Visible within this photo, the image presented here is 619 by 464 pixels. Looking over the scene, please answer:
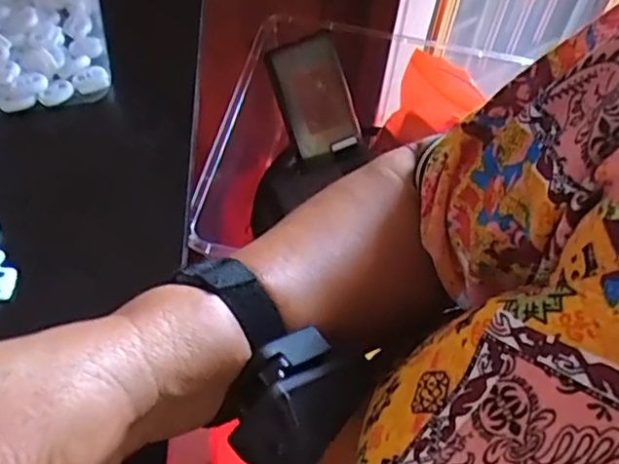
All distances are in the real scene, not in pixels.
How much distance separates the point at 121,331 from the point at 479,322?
11.9cm

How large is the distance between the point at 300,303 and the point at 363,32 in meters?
0.459

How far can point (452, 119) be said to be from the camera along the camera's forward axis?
678mm

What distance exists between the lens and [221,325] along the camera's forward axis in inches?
9.53

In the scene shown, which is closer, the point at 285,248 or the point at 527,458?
the point at 527,458

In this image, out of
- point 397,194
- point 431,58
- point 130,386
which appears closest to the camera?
point 130,386

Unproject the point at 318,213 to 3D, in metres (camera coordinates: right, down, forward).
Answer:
(0.004, -0.009, 0.307)

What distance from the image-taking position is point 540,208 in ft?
0.690

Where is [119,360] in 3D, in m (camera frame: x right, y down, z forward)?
(-0.063, 0.043, 0.212)

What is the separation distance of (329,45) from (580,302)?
0.539 metres

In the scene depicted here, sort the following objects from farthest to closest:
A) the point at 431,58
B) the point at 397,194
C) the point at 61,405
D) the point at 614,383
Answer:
the point at 431,58, the point at 397,194, the point at 61,405, the point at 614,383

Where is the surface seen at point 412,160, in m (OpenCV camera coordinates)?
(0.054, -0.037, 0.334)

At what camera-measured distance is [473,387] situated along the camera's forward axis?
0.195 meters

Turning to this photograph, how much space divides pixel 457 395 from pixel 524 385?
0.074 ft

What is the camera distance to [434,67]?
2.165 ft

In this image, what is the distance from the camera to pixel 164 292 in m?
0.244

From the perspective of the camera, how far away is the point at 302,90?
0.674 m

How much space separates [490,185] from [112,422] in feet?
0.539

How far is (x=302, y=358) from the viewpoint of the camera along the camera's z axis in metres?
0.248

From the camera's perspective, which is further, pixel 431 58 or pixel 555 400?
pixel 431 58

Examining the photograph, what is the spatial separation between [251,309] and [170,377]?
4.4 centimetres

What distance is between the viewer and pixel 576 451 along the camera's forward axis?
158mm

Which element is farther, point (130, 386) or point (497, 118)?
point (497, 118)
